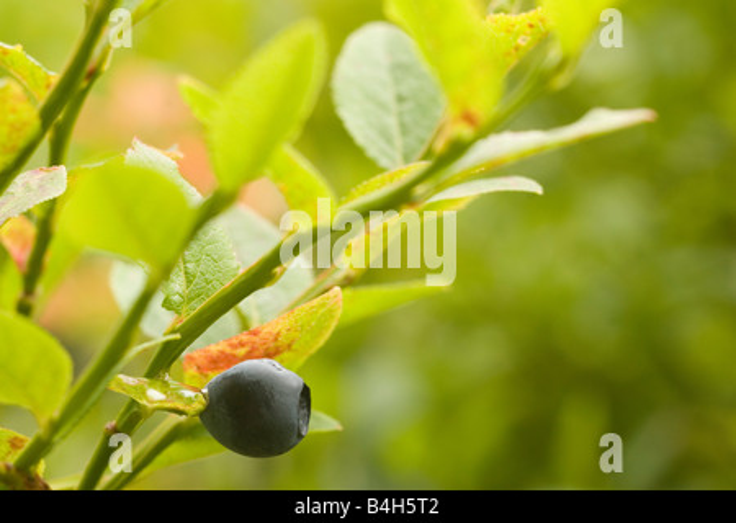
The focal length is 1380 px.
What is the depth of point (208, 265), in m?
0.109
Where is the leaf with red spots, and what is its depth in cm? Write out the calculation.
Pixel: (270, 340)
Endpoints: (185, 375), (341, 312)
Apparent size = √((341 − 185)² + (375 − 312)²) = 168 px
Real size ≈ 1.3 cm
Distance = focal length × real size ÷ apparent size = 1380 × 1.3 ÷ 168 = 10.7 cm
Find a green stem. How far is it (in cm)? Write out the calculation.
Pixel: (49, 208)
Endpoints: (20, 312), (108, 48)
Apparent size = √((108 − 20)² + (312 − 48)²) = 278 px
Real size ≈ 2.3 cm
Distance = focal length × real size ÷ apparent size = 1380 × 2.3 ÷ 278 = 11.4 cm
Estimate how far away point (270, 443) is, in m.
0.107
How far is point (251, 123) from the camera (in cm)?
8.5
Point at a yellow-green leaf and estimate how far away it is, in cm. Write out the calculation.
Pixel: (267, 103)
Endpoints: (219, 182), (316, 25)
Apparent size = √((316 − 219)² + (182 − 25)²) = 185 px
Real size ≈ 1.1 cm
Distance = focal length × real size ÷ apparent size = 1380 × 1.1 ÷ 185 = 8.2 cm
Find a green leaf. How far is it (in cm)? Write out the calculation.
Pixel: (540, 141)
Endpoints: (448, 170), (653, 111)
Apparent size = √((653 − 448)² + (170 − 111)²) = 213 px
Real size ≈ 1.6 cm
Distance = focal length × real size ÷ apparent size = 1380 × 1.6 ÷ 213 = 10.4 cm
